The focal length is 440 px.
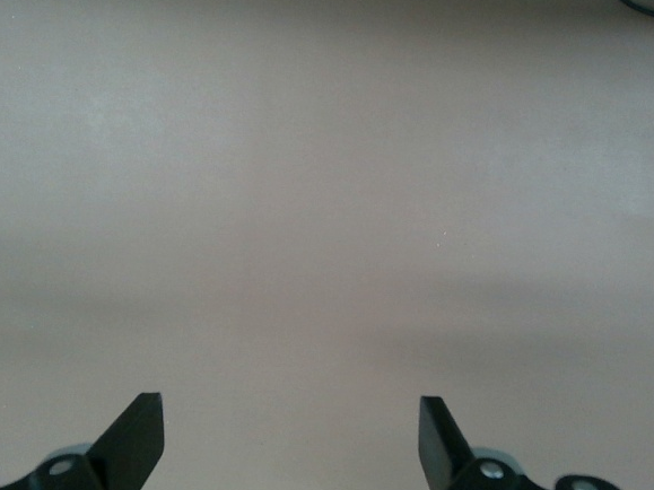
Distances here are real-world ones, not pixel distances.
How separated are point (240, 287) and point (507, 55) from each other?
42.7 cm

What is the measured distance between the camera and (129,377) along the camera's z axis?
1.847 feet

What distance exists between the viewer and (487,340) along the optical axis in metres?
0.56

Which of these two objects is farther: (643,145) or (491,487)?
(643,145)

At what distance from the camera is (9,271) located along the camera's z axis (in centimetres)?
54.4

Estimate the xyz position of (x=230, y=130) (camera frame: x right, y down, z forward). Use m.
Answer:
(-0.115, -0.138, 0.524)

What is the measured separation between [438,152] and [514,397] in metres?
0.33

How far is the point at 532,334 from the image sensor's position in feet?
1.83

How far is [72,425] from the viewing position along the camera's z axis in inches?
22.47

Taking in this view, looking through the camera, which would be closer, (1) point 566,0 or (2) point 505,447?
(1) point 566,0

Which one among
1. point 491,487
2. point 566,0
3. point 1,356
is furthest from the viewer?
point 1,356

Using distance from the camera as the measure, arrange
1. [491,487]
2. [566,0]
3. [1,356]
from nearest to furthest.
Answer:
1. [491,487]
2. [566,0]
3. [1,356]

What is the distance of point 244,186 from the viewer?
0.53m

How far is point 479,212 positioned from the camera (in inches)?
21.21

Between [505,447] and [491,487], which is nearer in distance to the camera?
[491,487]

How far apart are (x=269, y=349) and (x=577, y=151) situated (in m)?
0.45

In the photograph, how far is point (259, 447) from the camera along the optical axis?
0.58 meters

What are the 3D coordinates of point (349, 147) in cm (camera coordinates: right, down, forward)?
(2.7, -11.8, 52.8)

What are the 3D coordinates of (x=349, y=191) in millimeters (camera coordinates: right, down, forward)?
(27, -65, 534)

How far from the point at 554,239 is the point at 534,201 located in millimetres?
55

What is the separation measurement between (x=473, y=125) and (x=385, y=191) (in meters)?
0.13

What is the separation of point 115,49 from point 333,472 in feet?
1.97

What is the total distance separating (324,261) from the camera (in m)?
0.55
